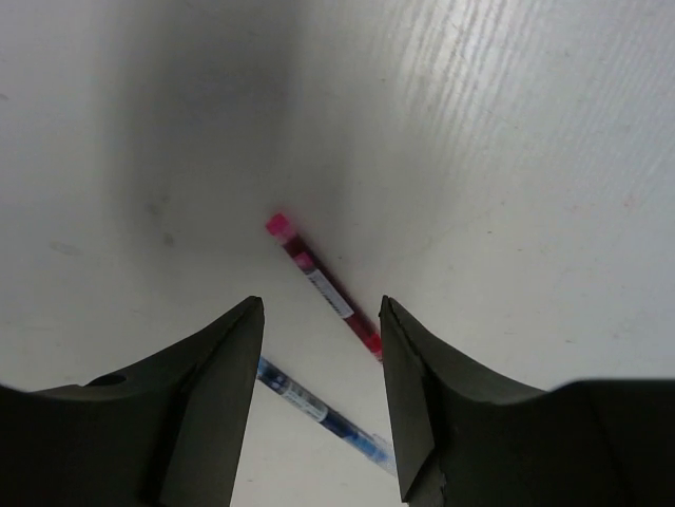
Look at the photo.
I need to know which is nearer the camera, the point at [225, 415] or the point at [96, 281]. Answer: the point at [225, 415]
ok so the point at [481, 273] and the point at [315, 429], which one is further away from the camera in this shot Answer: the point at [315, 429]
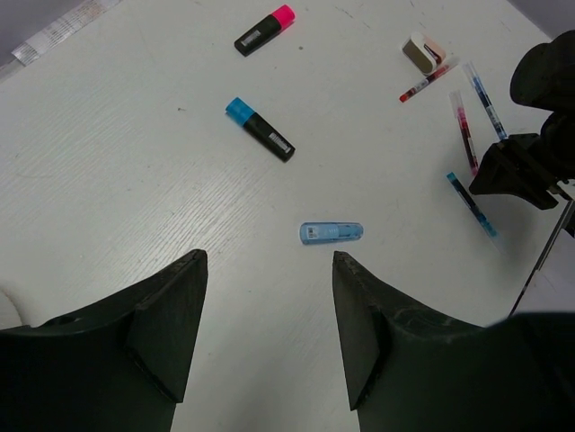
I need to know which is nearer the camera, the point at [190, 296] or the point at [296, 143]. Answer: the point at [190, 296]
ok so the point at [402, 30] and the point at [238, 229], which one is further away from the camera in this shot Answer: the point at [402, 30]
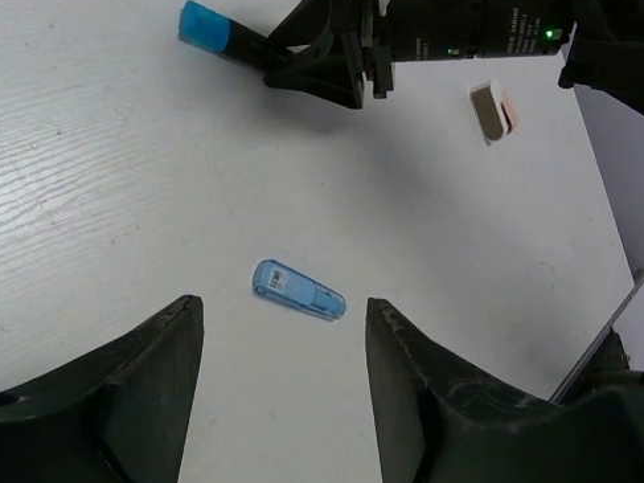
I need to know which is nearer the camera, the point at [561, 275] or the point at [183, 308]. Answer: the point at [183, 308]
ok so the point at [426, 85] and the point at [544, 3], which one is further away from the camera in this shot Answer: the point at [426, 85]
